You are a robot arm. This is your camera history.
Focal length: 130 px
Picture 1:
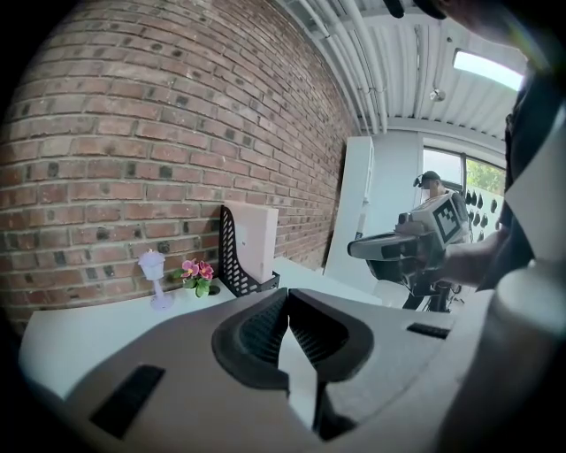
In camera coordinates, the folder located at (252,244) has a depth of 36 cm.
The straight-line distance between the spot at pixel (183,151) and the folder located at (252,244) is 36 cm.
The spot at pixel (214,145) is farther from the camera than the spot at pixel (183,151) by 7 cm.
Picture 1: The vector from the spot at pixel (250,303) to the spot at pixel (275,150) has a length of 68 cm.
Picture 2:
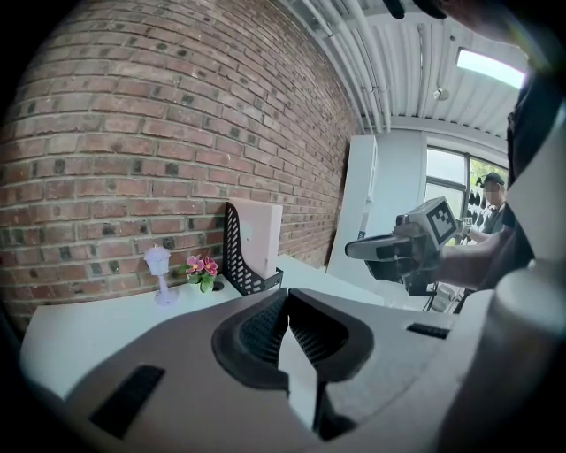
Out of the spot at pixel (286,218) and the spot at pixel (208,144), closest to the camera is the spot at pixel (208,144).
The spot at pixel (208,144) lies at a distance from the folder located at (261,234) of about 35 cm.
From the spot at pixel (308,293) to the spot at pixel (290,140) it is 76 cm.
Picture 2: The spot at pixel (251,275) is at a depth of 39 cm.
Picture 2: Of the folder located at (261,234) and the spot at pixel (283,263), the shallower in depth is the folder located at (261,234).
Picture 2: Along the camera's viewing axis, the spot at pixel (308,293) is 10 cm out.
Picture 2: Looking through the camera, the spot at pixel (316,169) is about 92 cm away.
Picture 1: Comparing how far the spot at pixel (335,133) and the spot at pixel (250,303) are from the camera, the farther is the spot at pixel (335,133).
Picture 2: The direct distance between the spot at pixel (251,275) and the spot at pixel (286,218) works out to 46 cm.
